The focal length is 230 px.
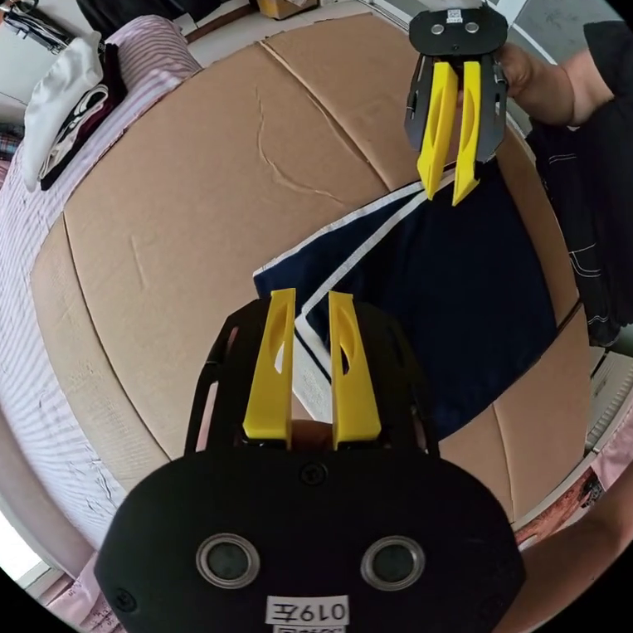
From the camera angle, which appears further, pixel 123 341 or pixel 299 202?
pixel 123 341

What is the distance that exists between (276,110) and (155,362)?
1.529 feet

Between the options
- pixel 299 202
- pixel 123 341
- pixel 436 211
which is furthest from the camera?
pixel 123 341

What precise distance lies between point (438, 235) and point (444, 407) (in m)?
0.238

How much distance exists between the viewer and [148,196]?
0.306 m

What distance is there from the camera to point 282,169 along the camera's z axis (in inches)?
11.41

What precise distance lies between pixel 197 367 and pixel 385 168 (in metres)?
0.415

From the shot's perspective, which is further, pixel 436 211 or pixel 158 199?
pixel 158 199

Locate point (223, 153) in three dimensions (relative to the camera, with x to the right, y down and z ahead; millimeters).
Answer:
(-143, -251, 289)

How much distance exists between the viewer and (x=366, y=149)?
27.9 centimetres

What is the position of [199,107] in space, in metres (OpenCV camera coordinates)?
(-0.206, -0.366, 0.275)

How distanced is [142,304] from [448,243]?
18.82 inches

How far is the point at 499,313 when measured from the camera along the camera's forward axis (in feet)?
0.909

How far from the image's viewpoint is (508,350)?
0.284m

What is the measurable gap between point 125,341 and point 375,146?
0.537 metres

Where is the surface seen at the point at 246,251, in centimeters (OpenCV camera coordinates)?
(-9.8, -9.0, 31.0)

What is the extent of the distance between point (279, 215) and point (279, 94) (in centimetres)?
22.0

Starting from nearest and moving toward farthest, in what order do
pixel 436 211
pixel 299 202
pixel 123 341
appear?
pixel 436 211 < pixel 299 202 < pixel 123 341

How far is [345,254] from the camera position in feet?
0.868

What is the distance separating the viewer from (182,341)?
0.337m

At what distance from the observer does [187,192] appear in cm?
30.1

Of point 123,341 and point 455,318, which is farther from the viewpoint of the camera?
point 123,341

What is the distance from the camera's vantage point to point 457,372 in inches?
11.46
